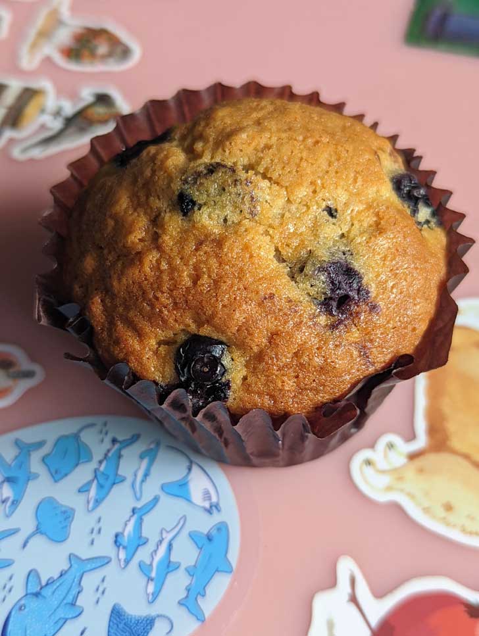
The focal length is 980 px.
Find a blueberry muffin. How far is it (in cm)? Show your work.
Pixel: (256, 256)
Endpoints: (66, 262), (445, 251)
Span in pixels = √((445 − 66)² + (262 − 251)²) = 379 px
Actual span ≈ 6.7 cm
Depth = focal length × actual span / span in pixels = 980 × 6.7 / 379 = 17.3 cm
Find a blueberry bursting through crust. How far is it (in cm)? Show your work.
Pixel: (202, 371)
Endpoints: (197, 335), (207, 404)
Span in pixels = √((207 − 197)² + (404 − 335)²) = 70 px
Actual span ≈ 1.2 cm
Depth = focal length × actual span / span in pixels = 980 × 1.2 / 70 = 16.8 cm
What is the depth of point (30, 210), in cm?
22.3
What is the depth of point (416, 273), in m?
0.176
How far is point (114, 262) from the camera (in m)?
0.177
